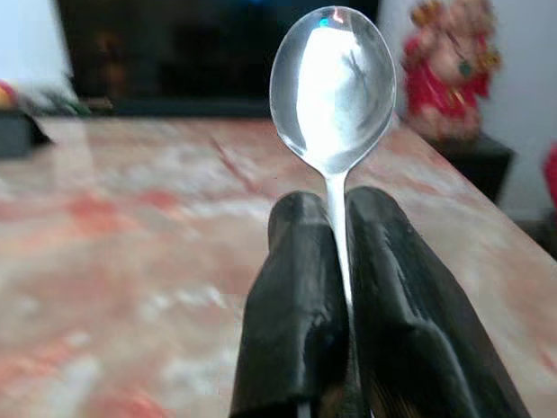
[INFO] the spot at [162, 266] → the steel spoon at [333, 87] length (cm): 25.9
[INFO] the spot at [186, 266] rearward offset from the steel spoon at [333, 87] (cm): 20.8
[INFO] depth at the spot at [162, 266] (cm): 32.7
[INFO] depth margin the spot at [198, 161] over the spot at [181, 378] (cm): 33.4
